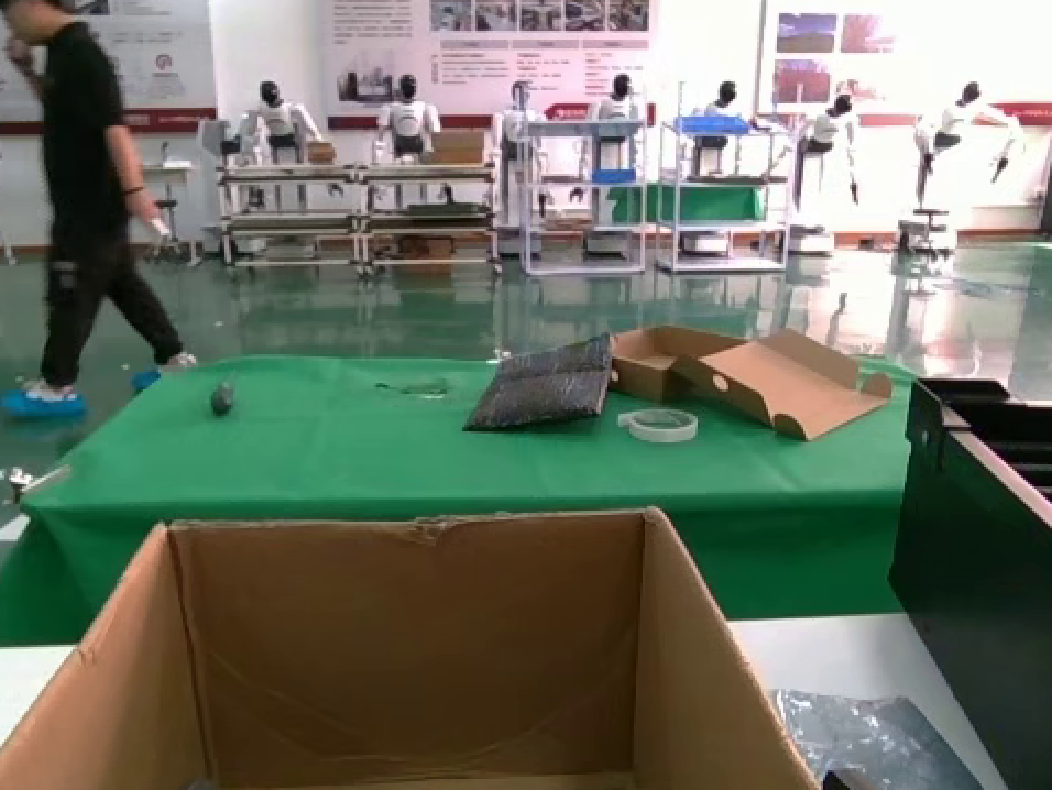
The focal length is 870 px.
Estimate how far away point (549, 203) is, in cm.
747.3
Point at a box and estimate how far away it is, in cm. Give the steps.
Location: (791, 381)
Edges: (614, 338), (879, 406)
Span in pixels = sqrt((879 - 614)^2 + (406 - 338)^2) = 274 px
True span ≈ 41.6 cm
Distance from the camera = focal length * true span / span in pixels = 870 * 41.6 / 274 = 132.1 cm
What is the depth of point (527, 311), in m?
5.795
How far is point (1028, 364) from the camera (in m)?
4.458
